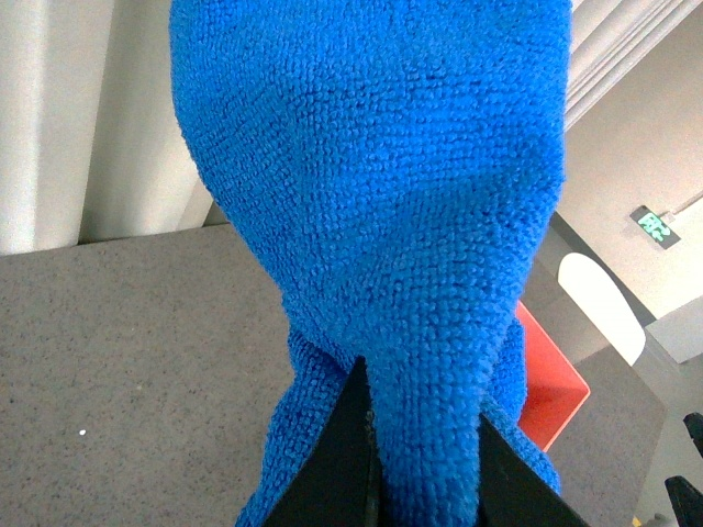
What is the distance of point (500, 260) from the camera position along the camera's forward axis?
0.072 meters

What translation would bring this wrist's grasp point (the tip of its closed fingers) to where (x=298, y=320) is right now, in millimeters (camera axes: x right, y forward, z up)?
(-22, 5, 9)

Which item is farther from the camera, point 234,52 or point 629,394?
point 629,394

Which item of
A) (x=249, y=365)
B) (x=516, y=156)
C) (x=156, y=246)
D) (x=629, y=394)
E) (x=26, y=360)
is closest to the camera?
(x=516, y=156)

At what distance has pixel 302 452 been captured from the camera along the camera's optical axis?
93 mm

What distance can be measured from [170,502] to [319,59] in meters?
0.404

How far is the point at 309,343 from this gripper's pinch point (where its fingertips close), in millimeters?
20

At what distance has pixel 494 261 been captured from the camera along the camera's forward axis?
0.232 ft

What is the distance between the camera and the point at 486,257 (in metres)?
0.071

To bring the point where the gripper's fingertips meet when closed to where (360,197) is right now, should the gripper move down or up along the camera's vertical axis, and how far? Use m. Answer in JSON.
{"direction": "up", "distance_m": 0.036}

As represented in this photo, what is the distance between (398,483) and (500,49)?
0.288 feet

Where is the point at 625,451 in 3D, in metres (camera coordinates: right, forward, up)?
(0.487, 0.769, -0.323)

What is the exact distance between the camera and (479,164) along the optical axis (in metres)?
0.087

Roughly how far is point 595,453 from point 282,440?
31.44 inches

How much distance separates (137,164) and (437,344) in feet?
1.572

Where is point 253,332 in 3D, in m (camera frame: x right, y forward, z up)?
(-0.120, 0.542, -0.077)

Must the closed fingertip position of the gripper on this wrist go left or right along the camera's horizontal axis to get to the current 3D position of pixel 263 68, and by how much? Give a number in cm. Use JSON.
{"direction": "left", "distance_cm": 3.0}

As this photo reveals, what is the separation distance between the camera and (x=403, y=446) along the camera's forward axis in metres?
0.066

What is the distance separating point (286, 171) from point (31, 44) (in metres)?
0.300

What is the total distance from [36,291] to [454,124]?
19.16 inches

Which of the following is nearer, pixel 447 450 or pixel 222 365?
pixel 447 450

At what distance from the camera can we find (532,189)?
81mm

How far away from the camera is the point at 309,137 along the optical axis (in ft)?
0.320

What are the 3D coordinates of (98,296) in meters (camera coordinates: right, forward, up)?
(-0.271, 0.468, -0.030)

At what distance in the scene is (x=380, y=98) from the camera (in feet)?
0.307

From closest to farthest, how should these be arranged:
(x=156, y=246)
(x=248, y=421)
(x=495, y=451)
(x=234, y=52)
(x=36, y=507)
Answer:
1. (x=495, y=451)
2. (x=234, y=52)
3. (x=36, y=507)
4. (x=248, y=421)
5. (x=156, y=246)

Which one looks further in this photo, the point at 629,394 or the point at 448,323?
the point at 629,394
